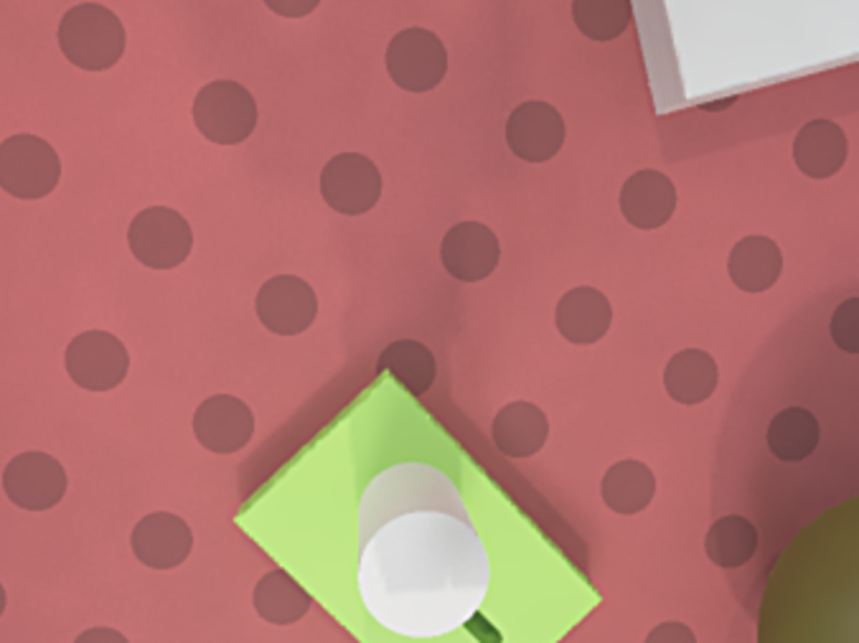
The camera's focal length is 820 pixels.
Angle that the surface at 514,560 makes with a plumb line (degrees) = 90
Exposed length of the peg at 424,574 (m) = 0.04
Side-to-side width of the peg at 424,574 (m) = 0.02
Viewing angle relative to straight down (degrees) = 6
